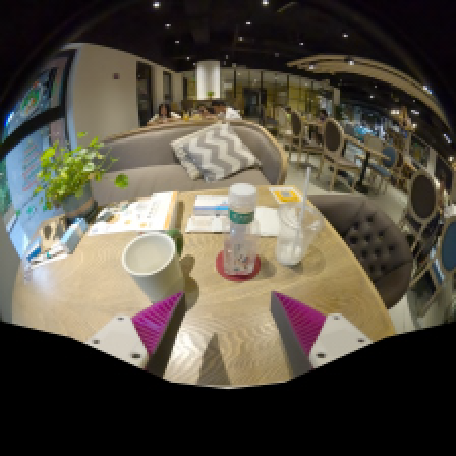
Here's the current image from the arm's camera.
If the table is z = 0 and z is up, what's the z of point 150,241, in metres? 0.084 metres
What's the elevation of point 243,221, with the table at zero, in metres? 0.120 metres
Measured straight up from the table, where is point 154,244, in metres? 0.077 metres
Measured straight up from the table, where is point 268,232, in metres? 0.000 metres
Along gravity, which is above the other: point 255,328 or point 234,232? Point 234,232
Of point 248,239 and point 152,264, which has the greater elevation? Point 248,239
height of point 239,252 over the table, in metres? 0.065 metres
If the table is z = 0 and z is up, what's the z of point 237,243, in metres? 0.084 metres
